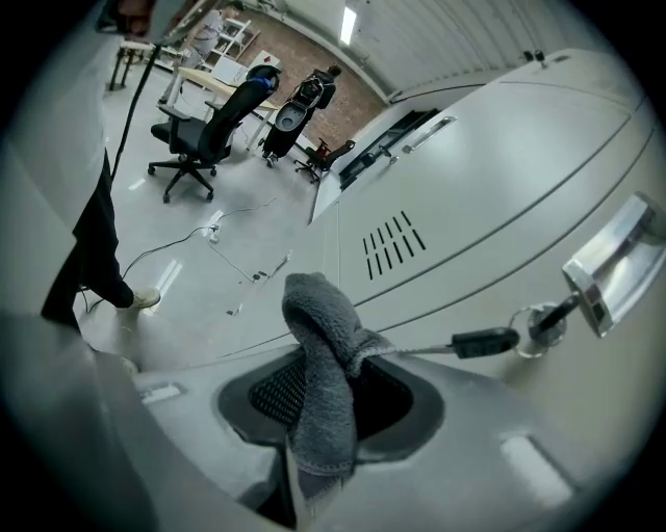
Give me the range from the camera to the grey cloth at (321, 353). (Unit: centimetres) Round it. It's roughly 8 centimetres from the lens.
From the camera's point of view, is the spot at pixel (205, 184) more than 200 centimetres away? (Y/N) N
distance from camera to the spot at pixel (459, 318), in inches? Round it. That's 3 inches.
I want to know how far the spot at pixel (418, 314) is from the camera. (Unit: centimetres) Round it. That's 10 centimetres.
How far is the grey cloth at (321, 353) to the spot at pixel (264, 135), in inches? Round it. I get 158 inches.
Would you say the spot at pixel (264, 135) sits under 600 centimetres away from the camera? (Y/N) Y
